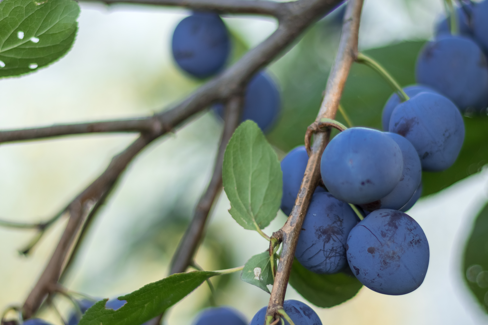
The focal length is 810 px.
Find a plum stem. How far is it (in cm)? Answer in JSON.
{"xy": [383, 73], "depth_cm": 25.4}
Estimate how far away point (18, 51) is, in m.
0.26
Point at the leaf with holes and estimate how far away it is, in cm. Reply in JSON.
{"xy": [13, 38], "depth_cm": 25.9}
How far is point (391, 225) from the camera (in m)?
0.23
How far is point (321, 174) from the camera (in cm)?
22.9
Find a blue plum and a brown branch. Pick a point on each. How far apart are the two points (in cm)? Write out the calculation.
Blue plum: at (388, 252), depth ~ 22.2 cm
Brown branch: at (315, 154), depth ~ 22.9 cm
Gap across the image ~ 3.3 cm
Depth gap = 22.9 - 22.2 = 0.7 cm
Total distance = sqrt(gap across the image**2 + depth gap**2) = sqrt(3.3**2 + 0.7**2) = 3.4 cm
